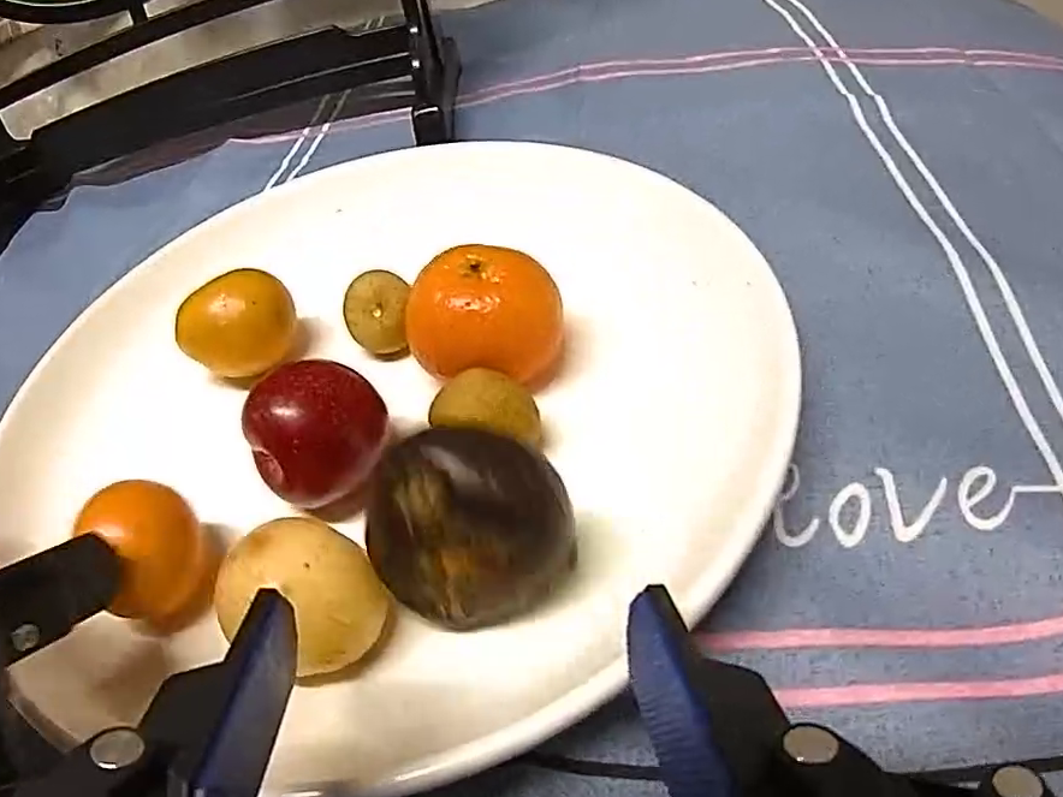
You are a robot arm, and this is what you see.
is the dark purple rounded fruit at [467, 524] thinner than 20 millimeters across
No
